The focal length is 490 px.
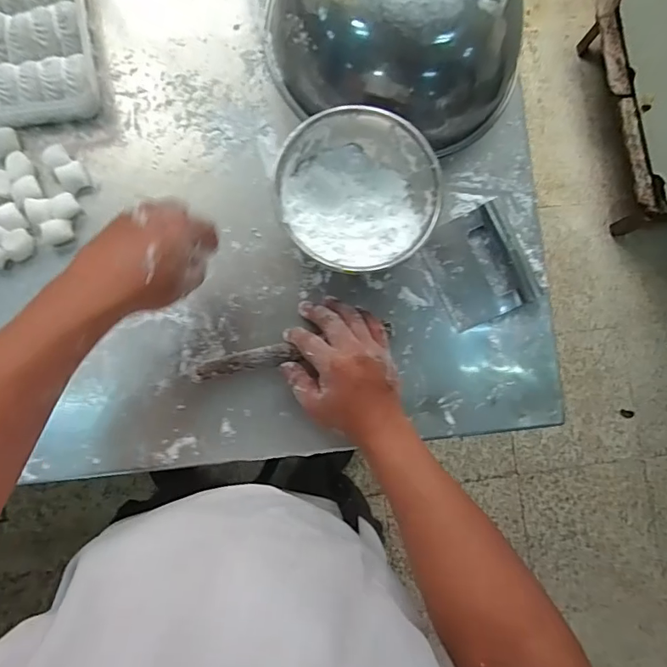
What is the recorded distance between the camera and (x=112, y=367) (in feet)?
1.716

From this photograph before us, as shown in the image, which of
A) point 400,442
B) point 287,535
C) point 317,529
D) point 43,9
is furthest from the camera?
point 43,9

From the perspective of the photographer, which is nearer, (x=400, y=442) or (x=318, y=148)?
(x=400, y=442)

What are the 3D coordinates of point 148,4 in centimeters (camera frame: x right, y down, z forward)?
(-21.5, -38.4, 56.7)

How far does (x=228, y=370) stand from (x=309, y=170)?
0.233 m

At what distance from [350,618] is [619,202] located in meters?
1.657

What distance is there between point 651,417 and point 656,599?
0.524 metres

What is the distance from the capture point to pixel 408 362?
56.0 centimetres

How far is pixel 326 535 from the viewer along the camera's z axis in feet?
1.362

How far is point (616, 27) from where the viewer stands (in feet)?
4.745

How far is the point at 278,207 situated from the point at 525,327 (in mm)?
318

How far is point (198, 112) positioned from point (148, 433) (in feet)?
1.209

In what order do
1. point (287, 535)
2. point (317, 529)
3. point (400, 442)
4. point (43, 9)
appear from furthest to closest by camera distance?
point (43, 9) > point (400, 442) > point (317, 529) > point (287, 535)

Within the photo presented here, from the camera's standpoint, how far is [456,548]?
1.342ft

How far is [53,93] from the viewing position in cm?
51.5

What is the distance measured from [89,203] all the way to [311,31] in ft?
0.990

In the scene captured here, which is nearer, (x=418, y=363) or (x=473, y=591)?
(x=473, y=591)

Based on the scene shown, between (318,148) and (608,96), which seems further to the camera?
(608,96)

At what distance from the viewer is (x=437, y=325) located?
56.5 centimetres

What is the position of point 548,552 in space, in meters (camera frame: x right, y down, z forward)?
(0.636, 0.646, 1.436)

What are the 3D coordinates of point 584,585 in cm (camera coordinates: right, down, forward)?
(73.7, 74.1, 142.7)

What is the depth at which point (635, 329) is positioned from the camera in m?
1.541

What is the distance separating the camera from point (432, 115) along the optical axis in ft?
1.889
